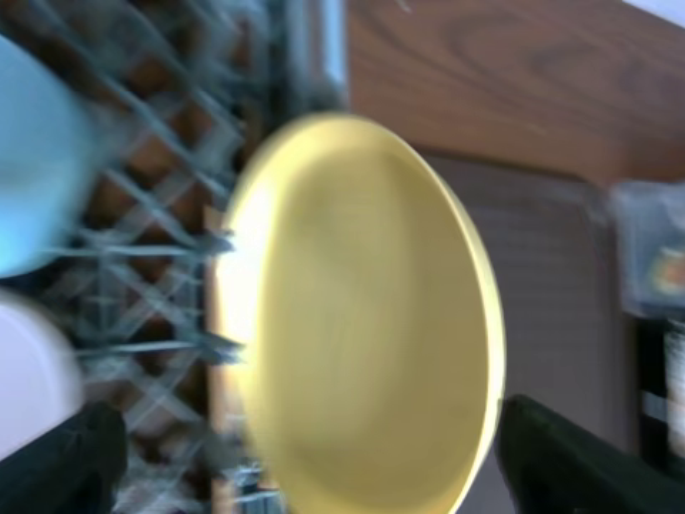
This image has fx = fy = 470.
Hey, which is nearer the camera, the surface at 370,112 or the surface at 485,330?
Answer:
The surface at 485,330 is closest.
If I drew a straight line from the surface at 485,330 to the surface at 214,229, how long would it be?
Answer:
They're about 0.191m apart.
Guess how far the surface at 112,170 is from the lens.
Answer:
It's 0.259m away.
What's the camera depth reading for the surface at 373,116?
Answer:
Estimated at 0.367m.
